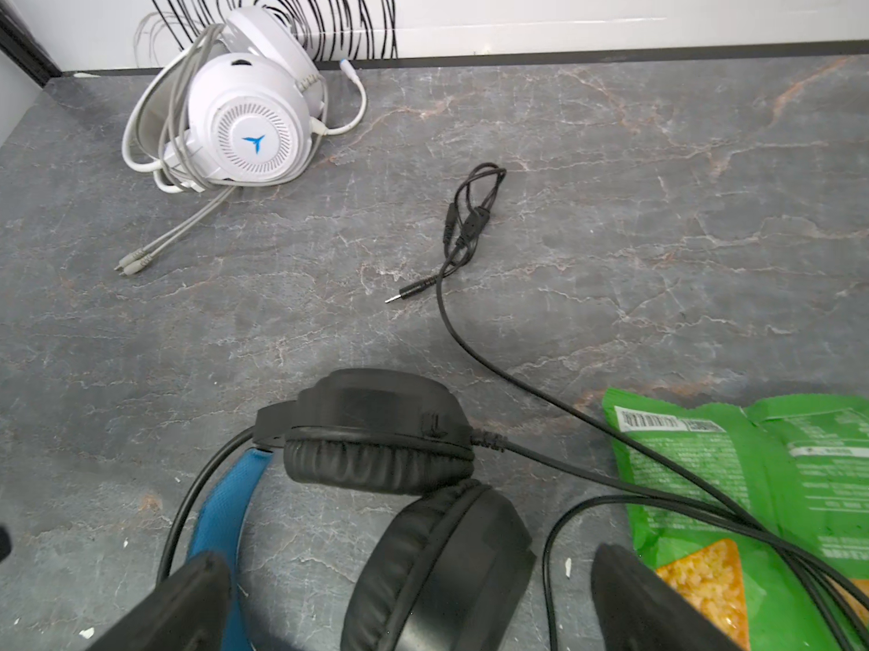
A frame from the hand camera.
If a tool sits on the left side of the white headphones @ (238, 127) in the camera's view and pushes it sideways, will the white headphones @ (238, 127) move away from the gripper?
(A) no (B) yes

A

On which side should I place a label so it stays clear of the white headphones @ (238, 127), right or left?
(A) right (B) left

A

